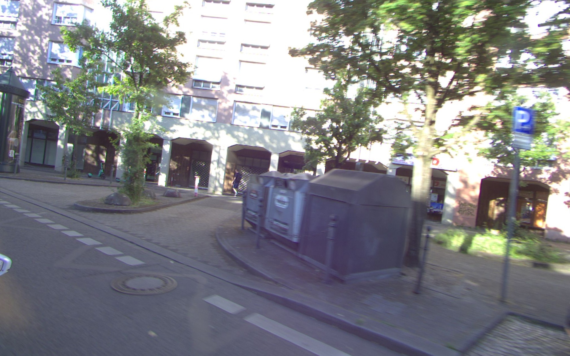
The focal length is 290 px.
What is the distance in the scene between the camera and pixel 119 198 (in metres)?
9.35

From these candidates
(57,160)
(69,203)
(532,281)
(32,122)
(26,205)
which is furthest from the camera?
(57,160)

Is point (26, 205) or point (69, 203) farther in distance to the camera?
point (69, 203)

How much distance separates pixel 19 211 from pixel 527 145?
1114 cm

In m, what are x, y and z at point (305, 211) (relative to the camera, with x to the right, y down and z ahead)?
(0.36, 0.46, 5.55)

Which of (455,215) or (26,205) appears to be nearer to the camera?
(26,205)

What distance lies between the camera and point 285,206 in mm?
6186

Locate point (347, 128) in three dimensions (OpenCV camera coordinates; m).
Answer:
(2.69, -2.45, 12.92)

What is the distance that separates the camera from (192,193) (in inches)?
734

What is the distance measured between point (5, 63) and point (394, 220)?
2908cm

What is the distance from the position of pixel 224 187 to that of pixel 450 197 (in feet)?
48.9

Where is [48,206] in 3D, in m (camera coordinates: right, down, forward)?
(-7.13, 0.59, 8.78)

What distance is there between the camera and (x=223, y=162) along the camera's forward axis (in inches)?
785

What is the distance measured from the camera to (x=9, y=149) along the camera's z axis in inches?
603

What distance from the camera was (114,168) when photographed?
23068 millimetres

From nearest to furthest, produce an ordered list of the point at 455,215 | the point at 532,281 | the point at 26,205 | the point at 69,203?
the point at 532,281 < the point at 26,205 < the point at 69,203 < the point at 455,215

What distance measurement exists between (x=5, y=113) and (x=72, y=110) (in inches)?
113

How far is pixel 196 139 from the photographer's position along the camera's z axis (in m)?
20.1

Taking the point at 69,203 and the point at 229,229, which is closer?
the point at 229,229

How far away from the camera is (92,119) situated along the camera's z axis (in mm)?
20522

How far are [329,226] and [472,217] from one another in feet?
57.6

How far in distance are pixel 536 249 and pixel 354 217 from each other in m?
8.72

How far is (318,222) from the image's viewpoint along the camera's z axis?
5.20m
